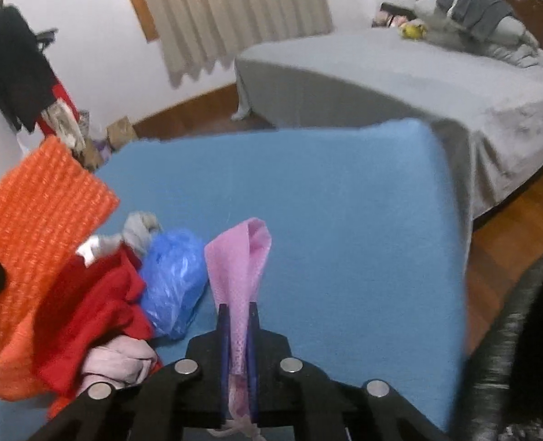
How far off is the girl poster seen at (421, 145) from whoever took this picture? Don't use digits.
Girl poster not visible.

How far is the grey rag seen at (141, 225) away from point (204, 177)? Don't use digits.
Thirteen centimetres.

depth check: the crumpled blue bag beyond point (387, 345)? (yes/no)
Yes.

Where in the image can you see a blue cloth-covered table?
(328, 212)

Let me know the depth of point (245, 83). Don't use digits.
One hundred seventy-six centimetres.

